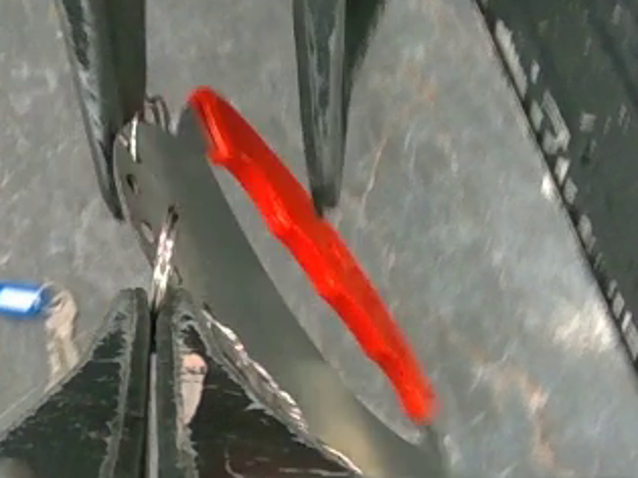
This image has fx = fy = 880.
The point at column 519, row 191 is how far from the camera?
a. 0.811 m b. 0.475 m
b.

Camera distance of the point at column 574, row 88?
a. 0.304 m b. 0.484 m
b.

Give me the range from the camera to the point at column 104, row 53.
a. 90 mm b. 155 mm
b.

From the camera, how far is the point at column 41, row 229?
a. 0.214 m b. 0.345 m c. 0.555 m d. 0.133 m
c.

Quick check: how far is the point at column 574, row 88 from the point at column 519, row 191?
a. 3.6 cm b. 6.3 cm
b.

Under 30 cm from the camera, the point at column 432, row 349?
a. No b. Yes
a.

